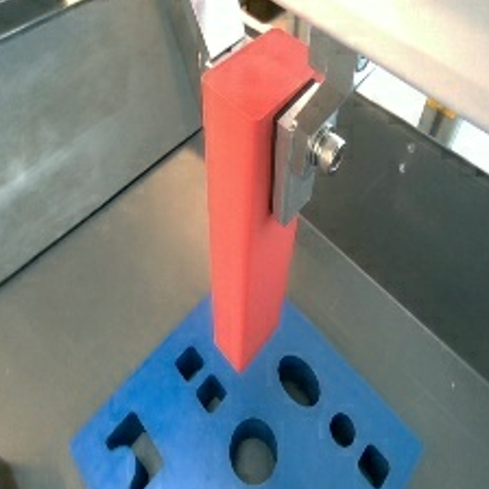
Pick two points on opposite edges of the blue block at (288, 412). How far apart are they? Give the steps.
Actual size ≈ 27.4 cm
Opposite edges: (99, 412), (391, 412)
Apparent size = 391 − 99 = 292 px
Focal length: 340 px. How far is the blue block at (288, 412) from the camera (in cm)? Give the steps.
Distance = focal length × actual size ÷ apparent size = 340 × 27.4 ÷ 292 = 31.9 cm
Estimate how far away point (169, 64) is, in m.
0.559
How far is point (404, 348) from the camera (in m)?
0.398
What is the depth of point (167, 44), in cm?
55.8
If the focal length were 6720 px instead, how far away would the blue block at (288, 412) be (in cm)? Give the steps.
Distance = focal length × actual size ÷ apparent size = 6720 × 27.4 ÷ 292 = 630.6 cm
